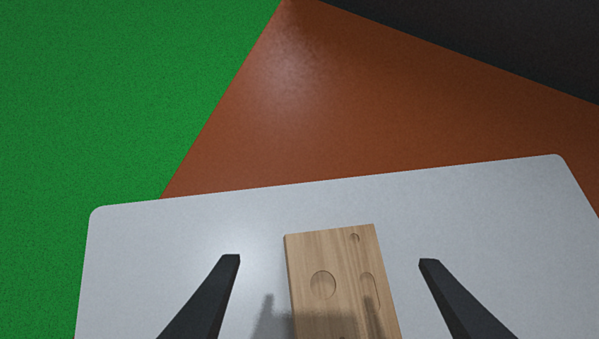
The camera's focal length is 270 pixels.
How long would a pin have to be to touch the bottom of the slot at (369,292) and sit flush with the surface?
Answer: approximately 0.3 cm
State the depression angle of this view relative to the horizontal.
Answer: approximately 65°
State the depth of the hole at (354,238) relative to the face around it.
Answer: approximately 0.4 cm
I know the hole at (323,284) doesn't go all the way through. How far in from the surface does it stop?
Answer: approximately 0.6 cm
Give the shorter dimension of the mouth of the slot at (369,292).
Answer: approximately 1.8 cm
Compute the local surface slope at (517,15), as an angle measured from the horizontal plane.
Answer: approximately 90°
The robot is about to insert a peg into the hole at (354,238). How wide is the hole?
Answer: approximately 1.3 cm
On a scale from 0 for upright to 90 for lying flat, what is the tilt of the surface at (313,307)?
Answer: approximately 90°
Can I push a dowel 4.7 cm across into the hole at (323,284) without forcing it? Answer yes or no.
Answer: no
